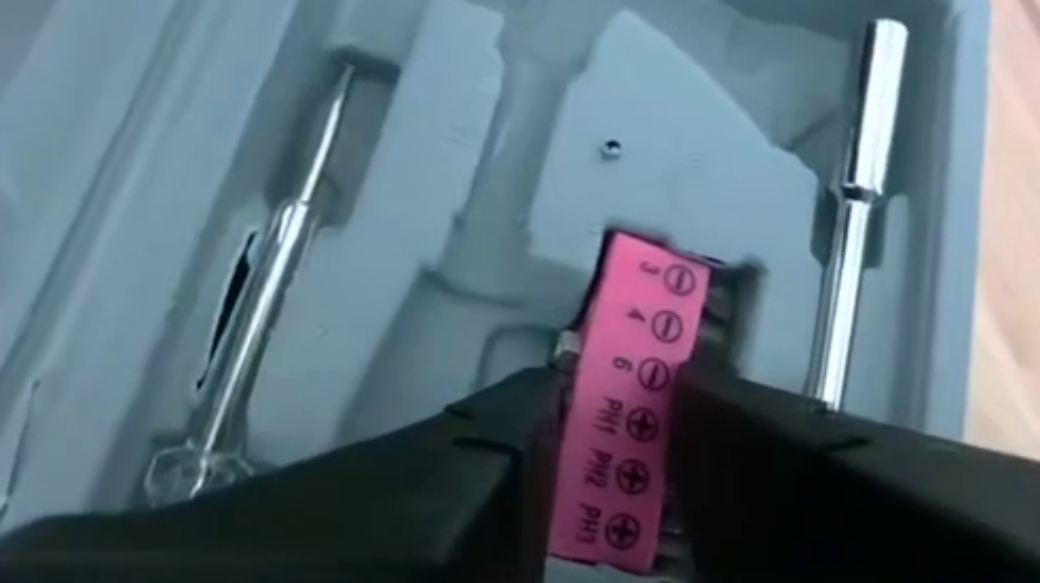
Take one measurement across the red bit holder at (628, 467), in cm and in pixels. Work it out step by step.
True size ≈ 4.6 cm
Edges: (593, 563), (656, 242)
Size in pixels = sqrt((656 - 593)^2 + (563 - 242)^2) = 327 px
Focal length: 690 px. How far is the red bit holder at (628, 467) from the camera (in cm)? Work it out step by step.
Distance from the camera = focal length * true size / size in pixels = 690 * 4.6 / 327 = 9.7 cm
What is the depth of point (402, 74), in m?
0.107
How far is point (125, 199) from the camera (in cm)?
9.5
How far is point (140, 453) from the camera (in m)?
0.092
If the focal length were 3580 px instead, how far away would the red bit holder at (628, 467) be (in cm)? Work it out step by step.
Distance from the camera = focal length * true size / size in pixels = 3580 * 4.6 / 327 = 50.4 cm
